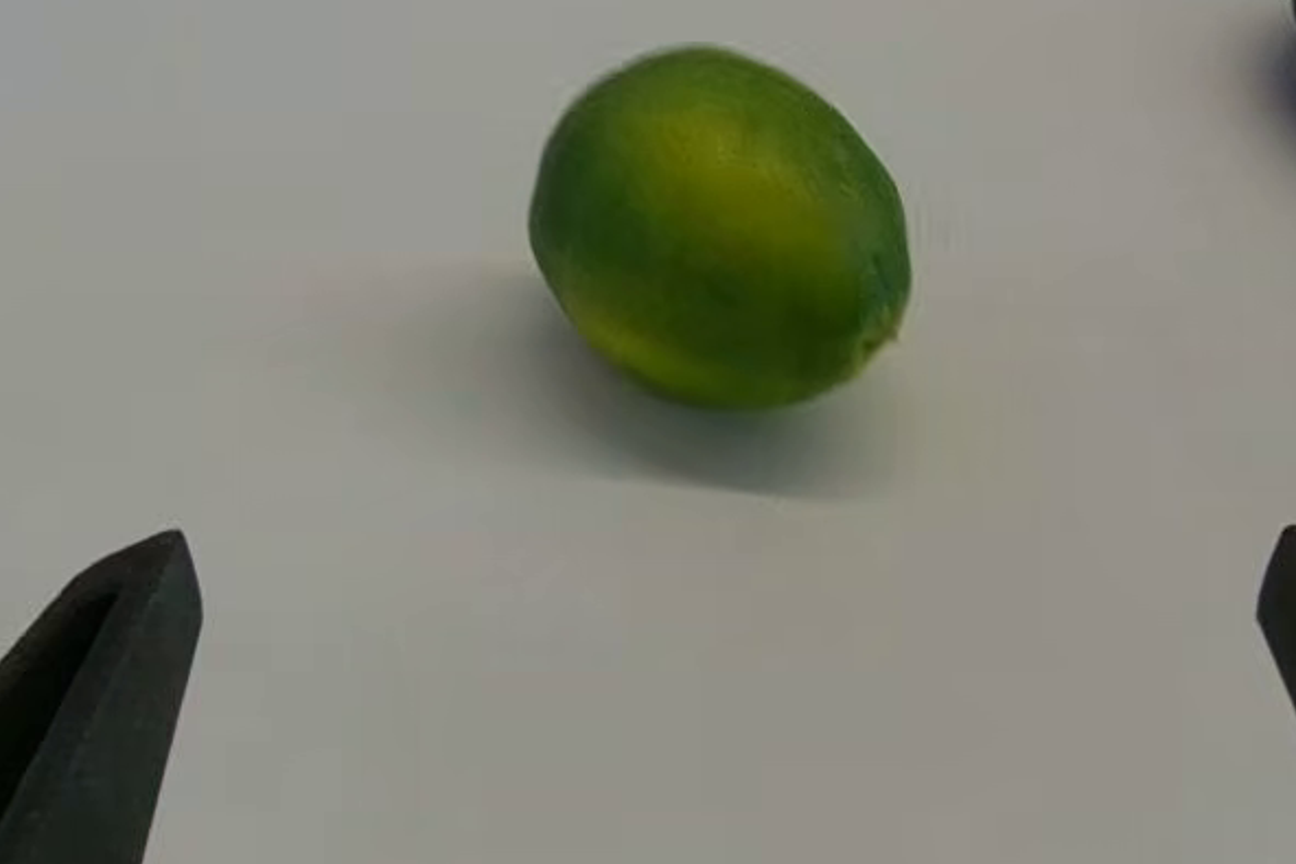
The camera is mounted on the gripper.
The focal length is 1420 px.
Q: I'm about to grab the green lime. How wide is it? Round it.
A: 8 cm
